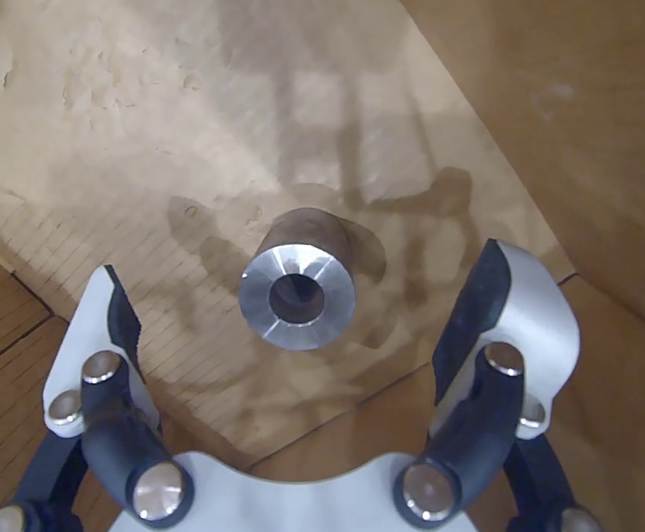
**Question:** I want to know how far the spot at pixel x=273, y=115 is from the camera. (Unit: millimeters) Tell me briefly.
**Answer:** Somewhere near 143 millimetres.

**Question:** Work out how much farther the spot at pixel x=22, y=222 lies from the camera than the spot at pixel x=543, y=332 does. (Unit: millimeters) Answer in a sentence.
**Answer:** The spot at pixel x=22, y=222 is farther by 89 millimetres.

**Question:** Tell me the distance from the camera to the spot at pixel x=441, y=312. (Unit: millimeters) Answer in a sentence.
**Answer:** It's roughly 178 millimetres from the lens.

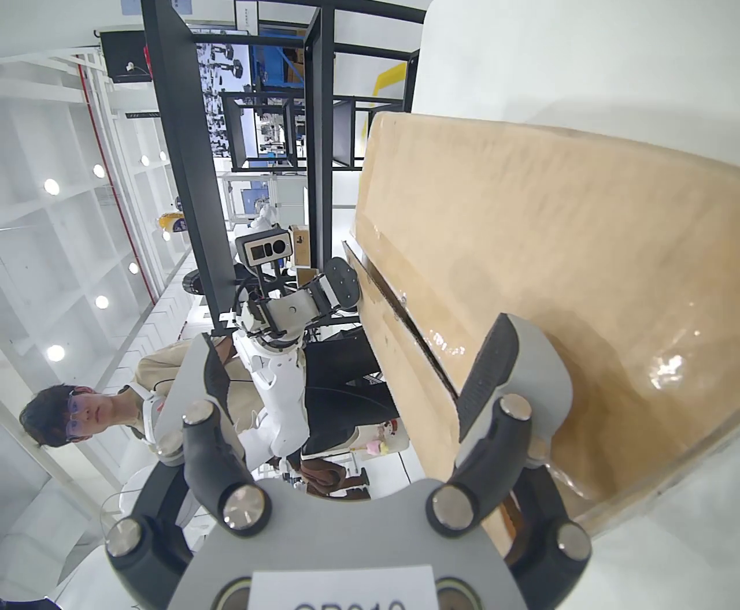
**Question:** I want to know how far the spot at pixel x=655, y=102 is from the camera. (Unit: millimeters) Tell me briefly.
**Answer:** Somewhere near 174 millimetres.

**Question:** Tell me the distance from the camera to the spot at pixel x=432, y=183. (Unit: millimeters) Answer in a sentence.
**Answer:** It's roughly 167 millimetres from the lens.

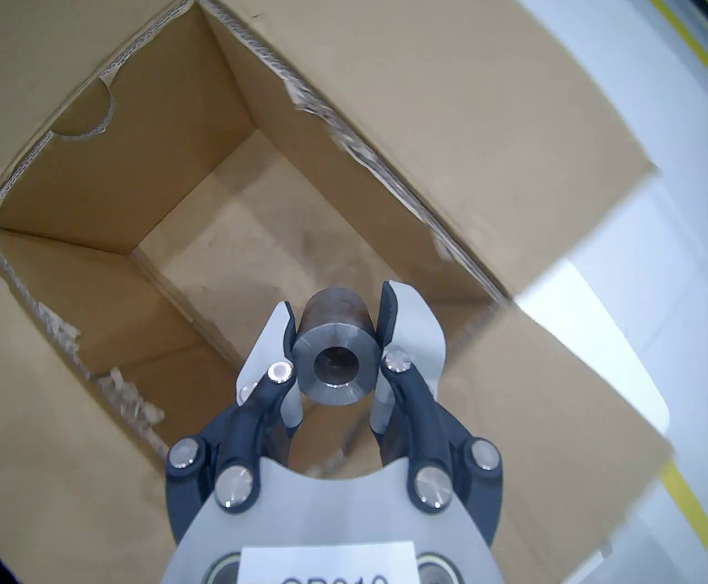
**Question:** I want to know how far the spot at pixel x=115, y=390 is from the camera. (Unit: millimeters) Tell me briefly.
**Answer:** Somewhere near 173 millimetres.

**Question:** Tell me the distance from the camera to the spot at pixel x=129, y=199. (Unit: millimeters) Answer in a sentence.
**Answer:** It's roughly 255 millimetres from the lens.

